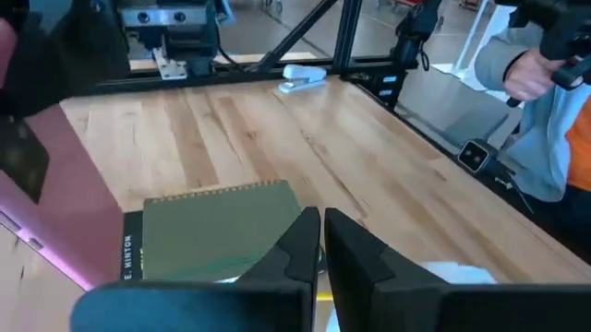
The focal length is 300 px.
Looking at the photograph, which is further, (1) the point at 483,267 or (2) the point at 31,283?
(1) the point at 483,267

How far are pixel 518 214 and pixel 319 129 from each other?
351 mm

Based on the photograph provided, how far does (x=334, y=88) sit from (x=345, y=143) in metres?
0.237

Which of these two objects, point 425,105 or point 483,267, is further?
point 425,105

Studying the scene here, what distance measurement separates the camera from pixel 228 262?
0.298 meters

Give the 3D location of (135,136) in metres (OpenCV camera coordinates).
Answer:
(-0.271, -0.054, 0.496)

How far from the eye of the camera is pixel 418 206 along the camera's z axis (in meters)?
0.440

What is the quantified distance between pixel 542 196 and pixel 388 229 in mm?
297

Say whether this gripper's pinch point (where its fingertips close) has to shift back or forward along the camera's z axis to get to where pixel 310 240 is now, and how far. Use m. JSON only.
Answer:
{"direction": "back", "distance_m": 0.032}

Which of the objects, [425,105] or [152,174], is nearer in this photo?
[152,174]

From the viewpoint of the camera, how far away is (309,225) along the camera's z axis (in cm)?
8.8

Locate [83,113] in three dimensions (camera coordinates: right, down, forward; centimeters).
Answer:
(-38.2, -9.7, 52.8)

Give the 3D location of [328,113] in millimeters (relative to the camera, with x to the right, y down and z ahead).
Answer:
(64, -115, 631)

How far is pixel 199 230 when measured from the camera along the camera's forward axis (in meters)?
0.322

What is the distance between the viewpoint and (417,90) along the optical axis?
2804 mm

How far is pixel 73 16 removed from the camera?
0.476 ft

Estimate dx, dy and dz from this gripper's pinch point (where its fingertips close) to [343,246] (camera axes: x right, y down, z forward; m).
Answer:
(0.002, 0.001, -0.031)

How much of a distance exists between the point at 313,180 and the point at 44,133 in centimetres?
35.4

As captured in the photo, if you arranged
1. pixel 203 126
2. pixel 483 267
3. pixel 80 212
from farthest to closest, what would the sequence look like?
pixel 203 126 → pixel 483 267 → pixel 80 212

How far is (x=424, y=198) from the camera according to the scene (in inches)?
17.91

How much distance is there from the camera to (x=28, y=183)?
4.77 inches

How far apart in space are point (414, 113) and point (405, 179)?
2132 mm

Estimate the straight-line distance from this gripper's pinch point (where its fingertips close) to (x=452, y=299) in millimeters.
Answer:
75

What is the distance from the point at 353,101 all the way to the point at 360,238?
64.3 centimetres

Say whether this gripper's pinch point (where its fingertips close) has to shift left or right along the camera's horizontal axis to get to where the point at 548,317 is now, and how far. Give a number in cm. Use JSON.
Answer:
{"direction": "right", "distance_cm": 2.0}

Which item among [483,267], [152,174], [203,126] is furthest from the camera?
[203,126]

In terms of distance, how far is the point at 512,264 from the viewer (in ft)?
1.221
